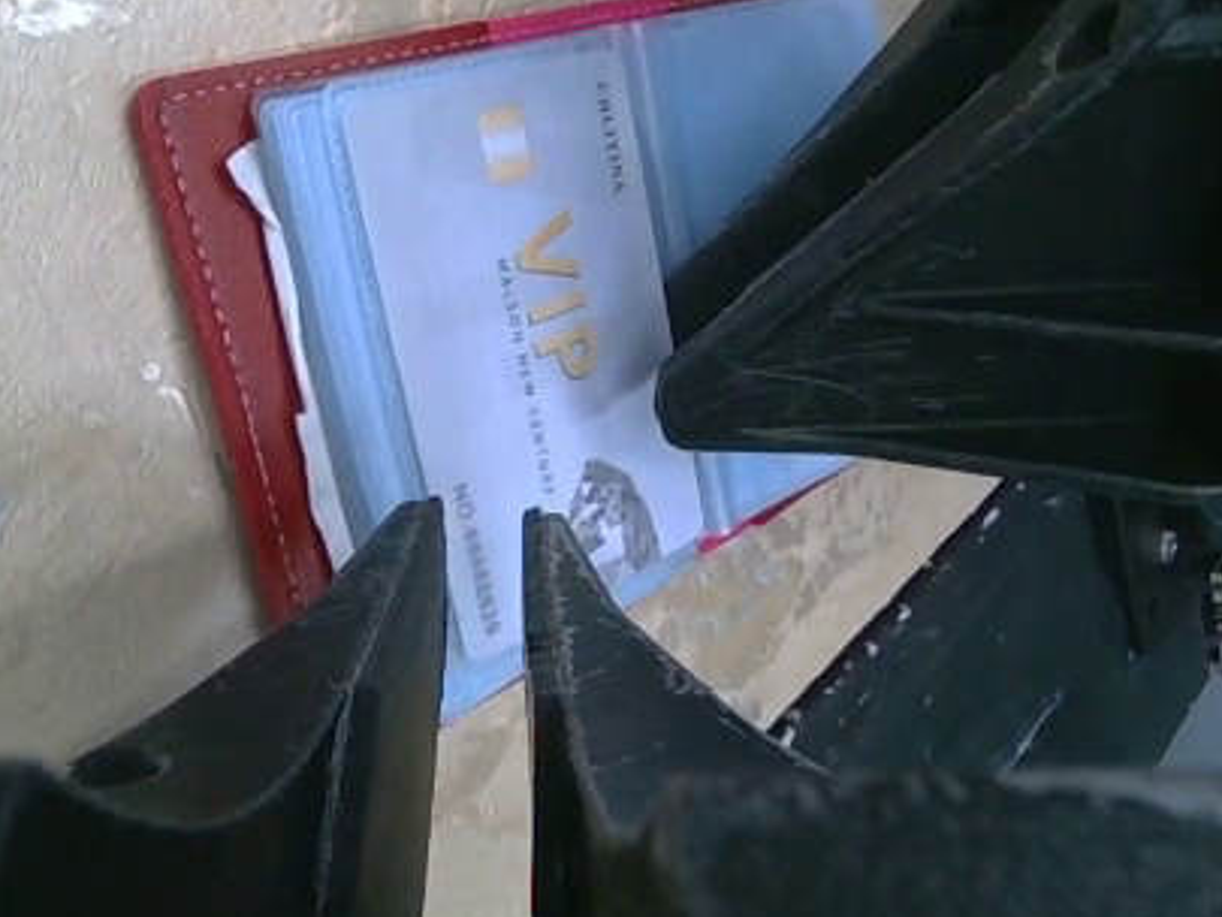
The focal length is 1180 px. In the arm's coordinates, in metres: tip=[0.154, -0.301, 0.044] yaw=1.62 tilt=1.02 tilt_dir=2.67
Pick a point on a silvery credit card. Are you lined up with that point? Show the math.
Silvery credit card: pixel (496, 167)
Going straight down, the gripper lands at: (378, 512)
Gap right in the picture ~ 0.018 m
Gap up in the picture ~ 0.050 m
Picture right, in the arm's axes = (cos(yaw), sin(yaw)) = (cos(1.62), sin(1.62)) = (-0.049, 0.999)
Picture up, in the arm's axes = (-sin(yaw), cos(yaw)) = (-0.999, -0.049)
Move = gap right * picture right + gap up * picture up = 0.018 * (-0.049, 0.999) + 0.050 * (-0.999, -0.049) = (-0.051, 0.016) m
Target = tip + move = (0.154, -0.301) + (-0.051, 0.016) = (0.103, -0.285) m
Length of the move = sqrt((-0.051)**2 + 0.016**2) = 0.053 m
Lined up (within 0.02 m)? 0.053 >= 0.02, so no
